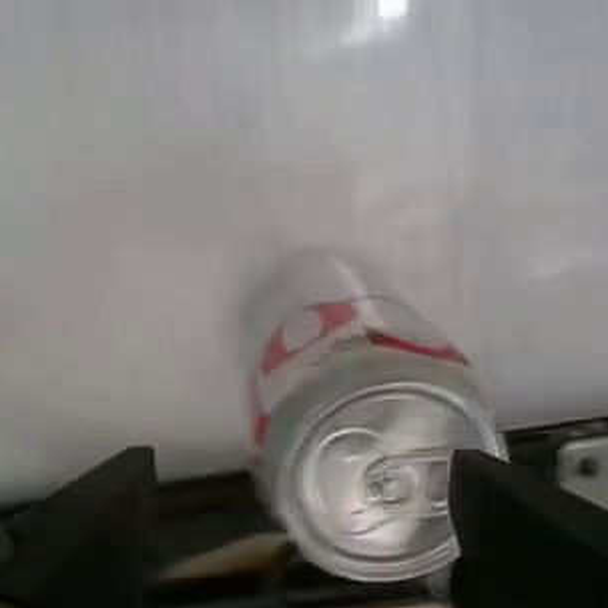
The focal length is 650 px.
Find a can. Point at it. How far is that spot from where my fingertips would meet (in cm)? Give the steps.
Where the fingertips would meet: pixel (303, 477), depth ≈ 10.9 cm
Can: pixel (366, 404), depth ≈ 15.5 cm
Ahead = object depth - fingertip depth = 15.5 - 10.9 = 4.6 cm
Right of the fingertips ≈ 1.9 cm
Down from the fingertips ≈ -1.0 cm
Distance = √(ahead² + right² + down²) = √(4.6² + 1.9² + (-1.0)²) = 5.1 cm
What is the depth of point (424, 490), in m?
0.163
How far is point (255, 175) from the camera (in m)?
0.250
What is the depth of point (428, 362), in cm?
16.1
